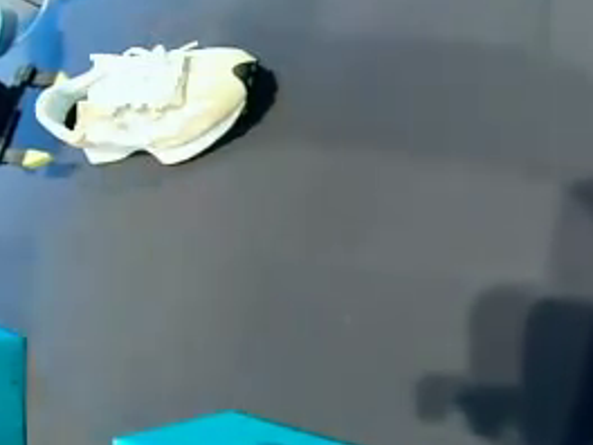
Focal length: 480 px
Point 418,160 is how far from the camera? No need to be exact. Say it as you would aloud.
Fifteen inches
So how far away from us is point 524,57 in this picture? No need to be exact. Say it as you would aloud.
Fourteen inches
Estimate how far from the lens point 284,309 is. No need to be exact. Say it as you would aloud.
Sixteen inches
